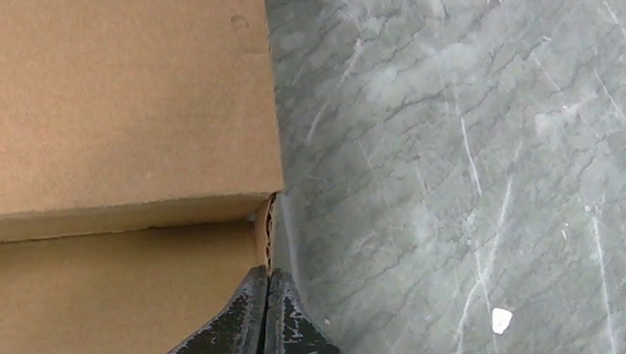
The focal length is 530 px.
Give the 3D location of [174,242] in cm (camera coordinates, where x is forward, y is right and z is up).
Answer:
(17.8, -4.7, -2.3)

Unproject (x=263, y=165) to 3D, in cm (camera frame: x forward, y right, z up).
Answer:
(13.1, -1.2, 0.3)

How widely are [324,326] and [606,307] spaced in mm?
118

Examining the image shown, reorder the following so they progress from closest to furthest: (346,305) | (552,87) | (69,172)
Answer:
(69,172)
(346,305)
(552,87)

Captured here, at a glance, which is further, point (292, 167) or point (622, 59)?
point (622, 59)

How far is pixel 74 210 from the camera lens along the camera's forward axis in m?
0.123

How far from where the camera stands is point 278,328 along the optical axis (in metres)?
0.096

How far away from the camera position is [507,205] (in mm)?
212

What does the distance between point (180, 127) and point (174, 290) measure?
2.77 inches

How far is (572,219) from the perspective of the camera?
0.713 ft

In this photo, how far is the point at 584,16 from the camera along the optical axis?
23.2 centimetres

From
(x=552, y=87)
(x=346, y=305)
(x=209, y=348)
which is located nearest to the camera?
(x=209, y=348)

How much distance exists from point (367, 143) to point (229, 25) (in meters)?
0.086

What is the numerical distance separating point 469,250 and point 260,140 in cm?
11.1

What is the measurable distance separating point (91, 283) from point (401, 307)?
0.364ft

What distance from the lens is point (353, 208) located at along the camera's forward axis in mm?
200

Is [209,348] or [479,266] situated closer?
[209,348]

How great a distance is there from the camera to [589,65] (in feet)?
0.750

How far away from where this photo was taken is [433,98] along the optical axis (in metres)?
0.213

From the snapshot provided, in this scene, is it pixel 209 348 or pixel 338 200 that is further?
pixel 338 200

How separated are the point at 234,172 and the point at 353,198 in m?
0.079

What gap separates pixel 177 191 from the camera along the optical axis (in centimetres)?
12.6

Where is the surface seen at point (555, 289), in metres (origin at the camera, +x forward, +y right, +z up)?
(0.211, 0.097, -0.045)
